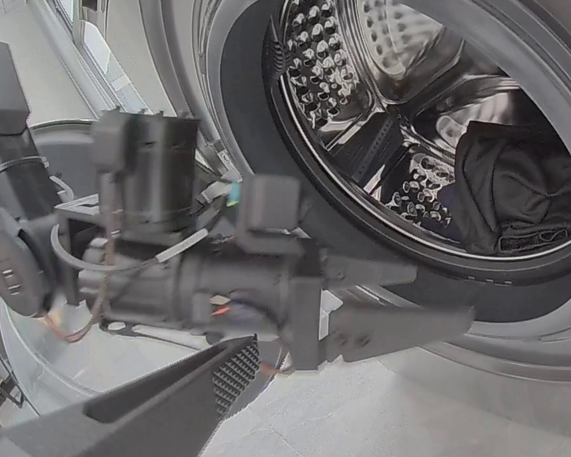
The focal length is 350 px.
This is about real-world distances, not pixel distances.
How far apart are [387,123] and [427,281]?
28.2cm

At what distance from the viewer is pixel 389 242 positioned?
372 mm

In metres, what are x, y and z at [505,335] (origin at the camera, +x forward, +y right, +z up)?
(0.234, 0.165, -0.092)

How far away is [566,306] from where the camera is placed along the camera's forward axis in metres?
0.162

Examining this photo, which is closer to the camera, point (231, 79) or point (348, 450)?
point (231, 79)

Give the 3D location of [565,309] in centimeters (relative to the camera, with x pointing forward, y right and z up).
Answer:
(16.5, 16.3, -5.8)

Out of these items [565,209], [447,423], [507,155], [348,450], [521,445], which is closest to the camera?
[565,209]

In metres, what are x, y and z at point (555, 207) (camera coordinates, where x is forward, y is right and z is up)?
(0.241, 0.232, 0.011)

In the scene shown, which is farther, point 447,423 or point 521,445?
point 447,423

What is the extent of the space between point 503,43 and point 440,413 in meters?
0.609

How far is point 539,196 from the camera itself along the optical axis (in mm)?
251

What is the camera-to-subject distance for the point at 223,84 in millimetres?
252

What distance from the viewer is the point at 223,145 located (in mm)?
353

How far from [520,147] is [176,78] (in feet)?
1.071

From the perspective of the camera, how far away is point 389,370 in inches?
26.24

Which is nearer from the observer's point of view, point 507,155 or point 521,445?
point 507,155

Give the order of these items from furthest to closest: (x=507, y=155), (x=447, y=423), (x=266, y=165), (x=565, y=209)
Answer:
(x=447, y=423) > (x=266, y=165) > (x=507, y=155) > (x=565, y=209)

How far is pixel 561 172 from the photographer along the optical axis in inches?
9.09

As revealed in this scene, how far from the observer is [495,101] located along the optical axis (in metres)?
0.380

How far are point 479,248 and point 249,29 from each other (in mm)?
278

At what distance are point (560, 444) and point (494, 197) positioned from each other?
15.40 inches

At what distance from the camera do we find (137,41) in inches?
11.98

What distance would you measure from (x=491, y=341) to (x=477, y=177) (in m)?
0.160
